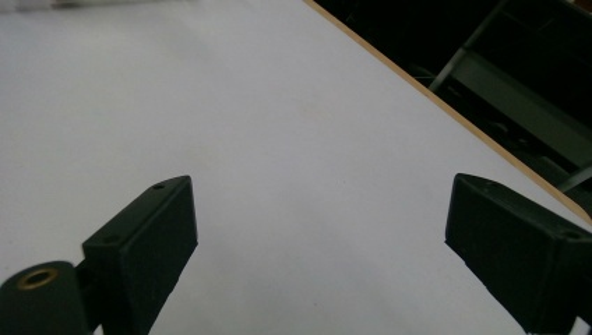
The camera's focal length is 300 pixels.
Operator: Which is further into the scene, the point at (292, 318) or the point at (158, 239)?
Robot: the point at (292, 318)
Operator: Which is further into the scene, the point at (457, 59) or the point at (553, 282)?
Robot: the point at (457, 59)
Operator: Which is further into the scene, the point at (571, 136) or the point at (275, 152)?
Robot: the point at (571, 136)
